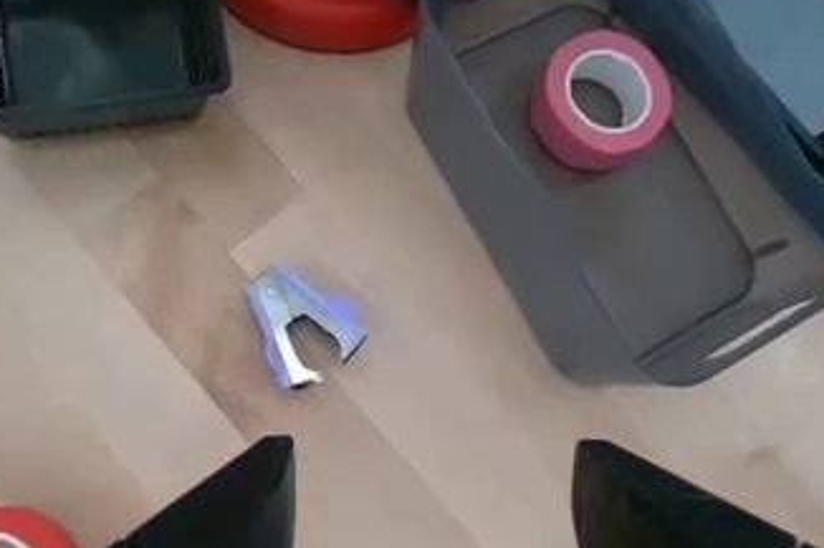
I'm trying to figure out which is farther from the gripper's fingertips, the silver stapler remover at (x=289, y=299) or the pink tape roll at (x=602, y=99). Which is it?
the pink tape roll
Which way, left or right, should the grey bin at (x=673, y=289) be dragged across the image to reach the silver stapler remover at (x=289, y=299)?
left
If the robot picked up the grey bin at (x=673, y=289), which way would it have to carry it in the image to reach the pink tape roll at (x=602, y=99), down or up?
up
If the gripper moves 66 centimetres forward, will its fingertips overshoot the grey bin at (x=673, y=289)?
yes
